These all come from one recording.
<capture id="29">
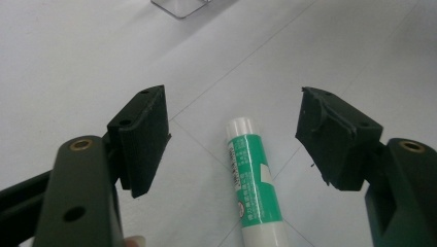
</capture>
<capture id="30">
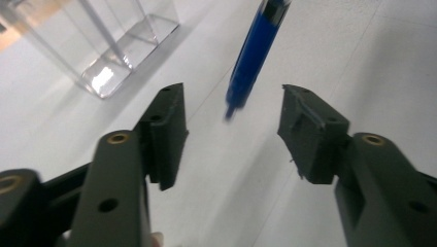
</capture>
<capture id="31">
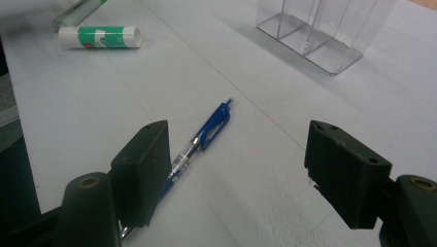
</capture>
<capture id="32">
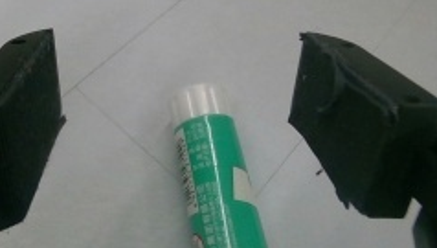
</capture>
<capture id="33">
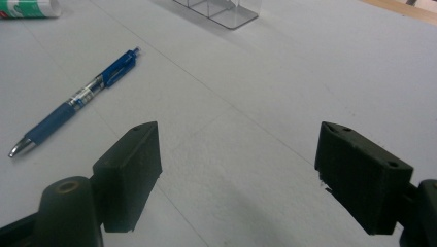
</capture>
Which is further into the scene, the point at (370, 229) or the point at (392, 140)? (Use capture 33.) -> the point at (392, 140)
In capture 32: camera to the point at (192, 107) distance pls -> approximately 0.156 m
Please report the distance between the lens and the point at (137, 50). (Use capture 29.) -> approximately 0.228 m
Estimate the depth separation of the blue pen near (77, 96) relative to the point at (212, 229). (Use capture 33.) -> approximately 0.056 m
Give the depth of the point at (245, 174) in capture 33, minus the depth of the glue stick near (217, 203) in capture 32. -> 0.022 m
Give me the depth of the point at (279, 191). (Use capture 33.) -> approximately 0.155 m
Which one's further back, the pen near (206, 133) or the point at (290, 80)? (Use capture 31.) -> the point at (290, 80)
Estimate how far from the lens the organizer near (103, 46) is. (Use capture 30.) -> approximately 0.196 m
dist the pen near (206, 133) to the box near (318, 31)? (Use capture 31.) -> approximately 0.154 m
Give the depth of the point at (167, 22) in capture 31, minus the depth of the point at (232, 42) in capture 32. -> 0.114 m
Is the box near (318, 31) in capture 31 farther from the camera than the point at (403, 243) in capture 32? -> yes
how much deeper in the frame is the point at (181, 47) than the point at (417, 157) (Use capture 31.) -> approximately 0.097 m
